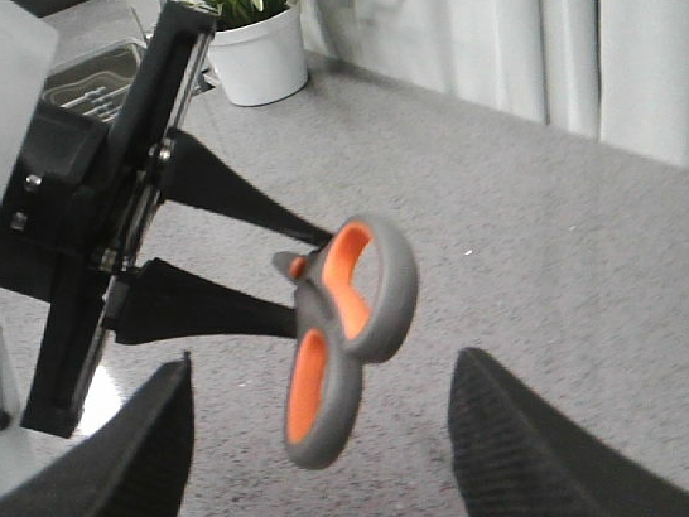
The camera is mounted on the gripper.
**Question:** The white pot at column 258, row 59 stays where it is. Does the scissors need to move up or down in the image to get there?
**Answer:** up

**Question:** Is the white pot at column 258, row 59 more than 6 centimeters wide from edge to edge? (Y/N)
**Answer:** Y

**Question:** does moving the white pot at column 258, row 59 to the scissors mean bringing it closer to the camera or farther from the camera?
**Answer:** closer

